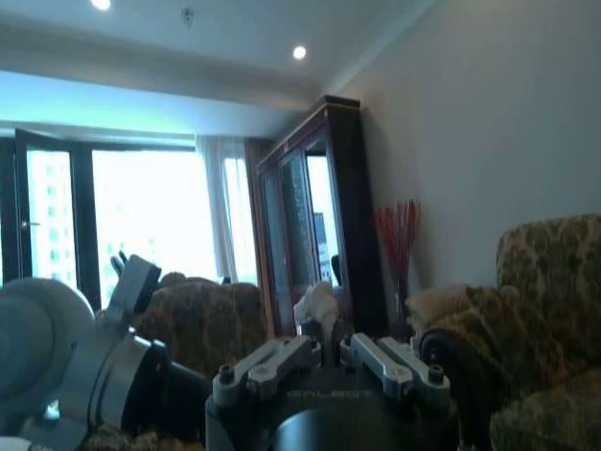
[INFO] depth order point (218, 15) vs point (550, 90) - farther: point (218, 15)
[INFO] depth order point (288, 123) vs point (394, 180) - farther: point (288, 123)
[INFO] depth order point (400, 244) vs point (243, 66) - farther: point (243, 66)
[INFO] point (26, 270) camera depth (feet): 10.0
